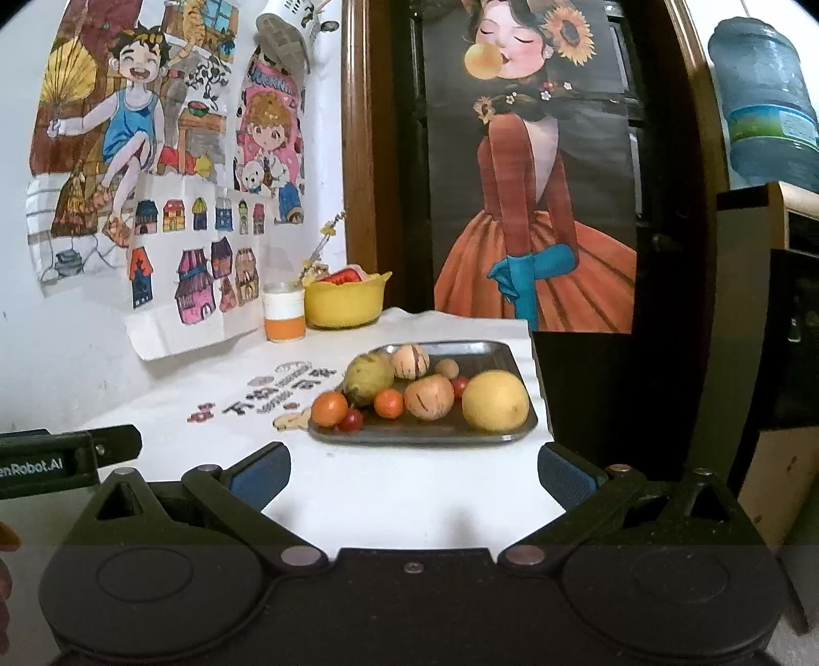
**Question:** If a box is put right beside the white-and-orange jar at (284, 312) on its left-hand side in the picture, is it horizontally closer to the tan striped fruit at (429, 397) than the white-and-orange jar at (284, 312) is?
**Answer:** no

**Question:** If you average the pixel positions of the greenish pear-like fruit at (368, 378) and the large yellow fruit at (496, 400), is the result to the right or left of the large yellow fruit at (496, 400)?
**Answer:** left

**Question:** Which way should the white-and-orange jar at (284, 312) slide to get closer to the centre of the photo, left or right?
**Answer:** right

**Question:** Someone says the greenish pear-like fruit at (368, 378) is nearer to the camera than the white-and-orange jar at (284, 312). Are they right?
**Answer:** yes

